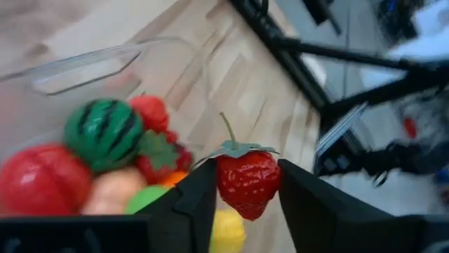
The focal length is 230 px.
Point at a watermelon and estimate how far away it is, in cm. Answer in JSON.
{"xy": [106, 133], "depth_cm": 17.4}
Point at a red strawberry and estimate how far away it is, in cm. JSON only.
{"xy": [245, 184], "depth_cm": 9.3}
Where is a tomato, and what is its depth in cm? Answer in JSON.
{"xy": [38, 178], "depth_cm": 14.9}
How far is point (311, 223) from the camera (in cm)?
7.2
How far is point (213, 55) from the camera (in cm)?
37.5
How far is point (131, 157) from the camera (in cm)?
19.2
